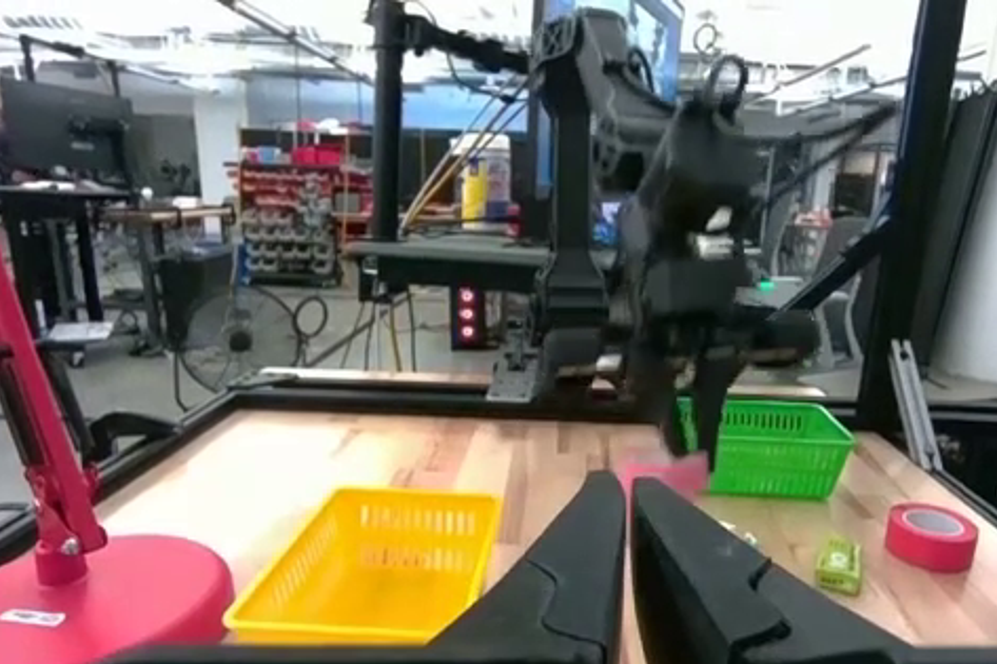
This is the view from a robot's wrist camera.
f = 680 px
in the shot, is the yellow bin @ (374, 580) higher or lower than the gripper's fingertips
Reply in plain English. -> The yellow bin @ (374, 580) is lower in the shot.
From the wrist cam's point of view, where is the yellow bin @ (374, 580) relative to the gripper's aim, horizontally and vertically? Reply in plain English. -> The horizontal and vertical correction to target the yellow bin @ (374, 580) is 5.3 in to the left and 8.3 in down.
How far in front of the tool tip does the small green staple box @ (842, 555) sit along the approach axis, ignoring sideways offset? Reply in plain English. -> Ignoring sideways offset, the small green staple box @ (842, 555) is ahead of the fingertips along the tool axis by 12.5 in.
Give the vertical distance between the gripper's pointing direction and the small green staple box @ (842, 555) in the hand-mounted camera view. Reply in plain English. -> For the arm to point straight at the small green staple box @ (842, 555), its up/down shift in the gripper's own frame is 8.8 in down.
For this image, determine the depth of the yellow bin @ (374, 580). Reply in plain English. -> The photo places the yellow bin @ (374, 580) at a depth of 17.2 in.
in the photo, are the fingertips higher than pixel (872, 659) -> Yes.
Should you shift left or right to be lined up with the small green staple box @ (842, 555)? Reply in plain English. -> Relative to the gripper, the small green staple box @ (842, 555) is on the right.
